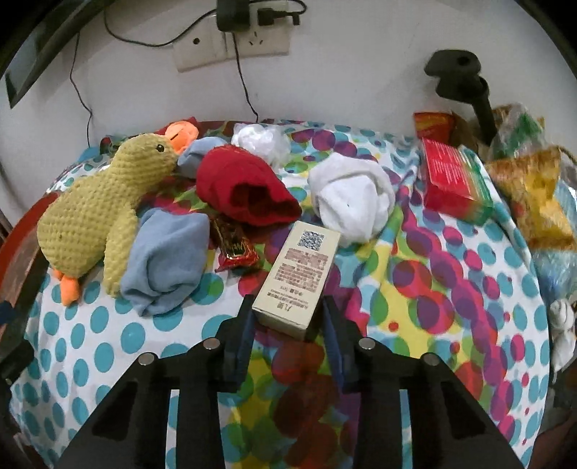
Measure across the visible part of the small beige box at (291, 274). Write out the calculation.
True size ~ 2.9 cm
Endpoints: (272, 266), (323, 288)
Apparent size = sqrt((323 - 272)**2 + (288 - 266)**2) = 56 px
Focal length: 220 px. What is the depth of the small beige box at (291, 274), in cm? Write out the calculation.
Depth = focal length * true size / apparent size = 220 * 2.9 / 56 = 11.4 cm
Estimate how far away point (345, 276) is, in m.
0.142
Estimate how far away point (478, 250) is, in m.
0.145
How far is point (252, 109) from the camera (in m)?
0.288
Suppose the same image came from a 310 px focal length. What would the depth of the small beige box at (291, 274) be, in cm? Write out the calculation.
Depth = focal length * true size / apparent size = 310 * 2.9 / 56 = 16.1 cm
